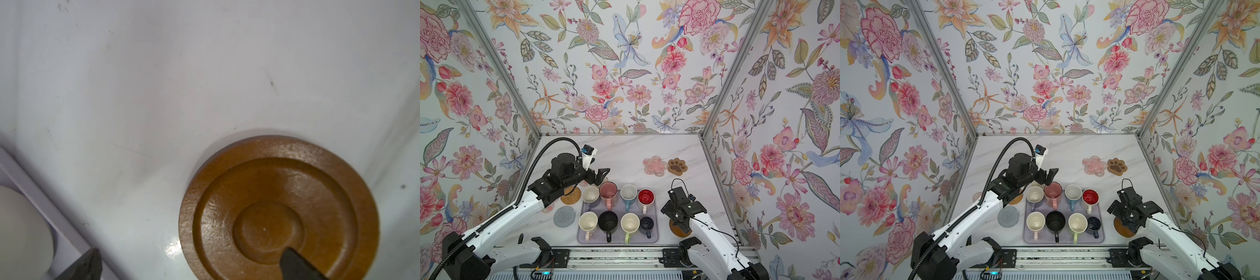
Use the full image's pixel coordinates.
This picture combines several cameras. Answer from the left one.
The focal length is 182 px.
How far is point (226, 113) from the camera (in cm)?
10.6
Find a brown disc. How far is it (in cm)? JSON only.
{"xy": [274, 215], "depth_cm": 11.0}
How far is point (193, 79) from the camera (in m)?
0.105
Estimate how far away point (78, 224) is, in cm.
14.4
